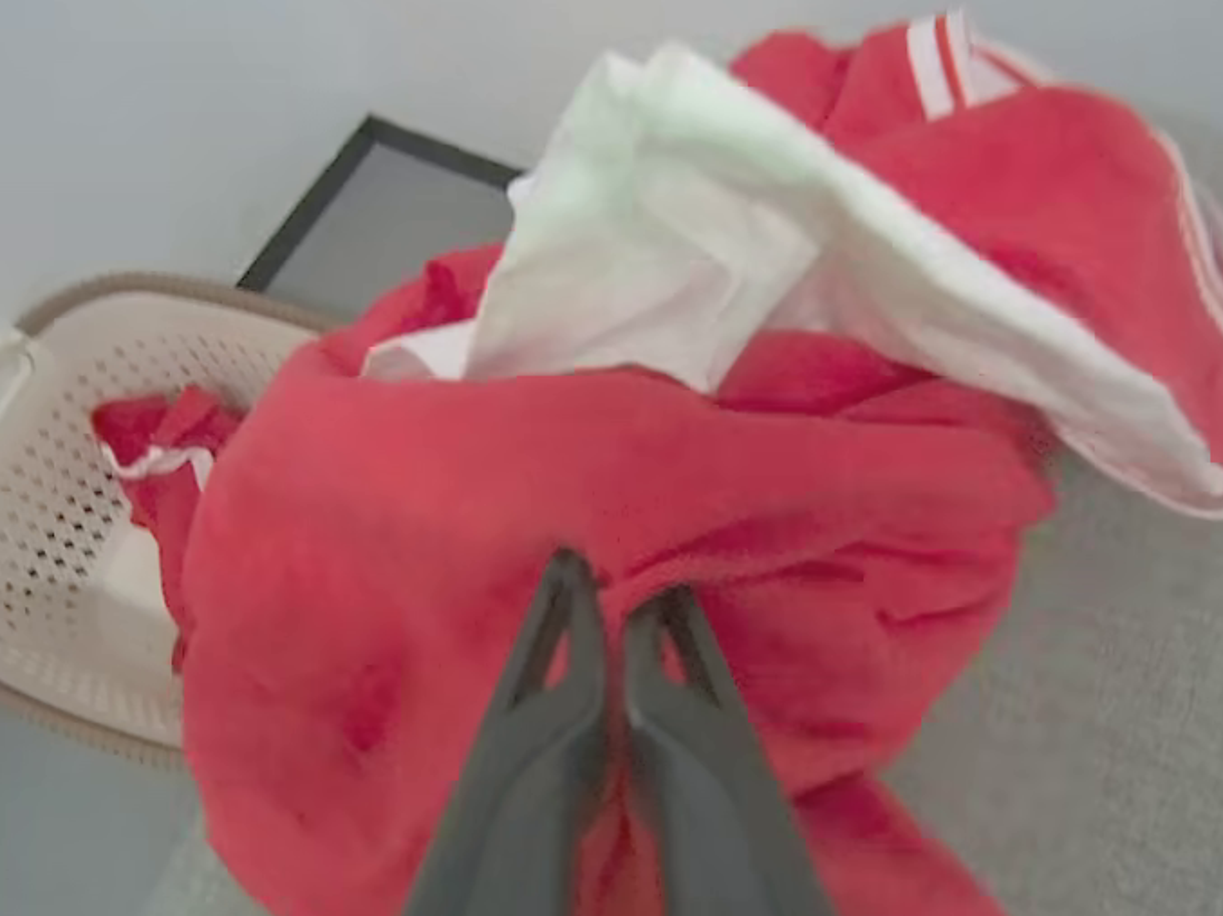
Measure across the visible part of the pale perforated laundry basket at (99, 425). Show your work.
Actual size ≈ 25.4 cm
Endpoints: (3, 701), (152, 275)
Size in pixels = √((152 − 3)² + (701 − 275)²) = 451 px
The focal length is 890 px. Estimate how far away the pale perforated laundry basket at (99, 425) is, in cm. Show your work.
Depth = focal length × actual size ÷ size in pixels = 890 × 25.4 ÷ 451 = 50.1 cm
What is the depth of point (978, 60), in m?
0.24
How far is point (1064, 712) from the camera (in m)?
0.20
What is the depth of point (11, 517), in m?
0.52
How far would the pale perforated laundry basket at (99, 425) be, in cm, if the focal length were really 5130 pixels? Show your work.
Depth = focal length × actual size ÷ size in pixels = 5130 × 25.4 ÷ 451 = 288.9 cm
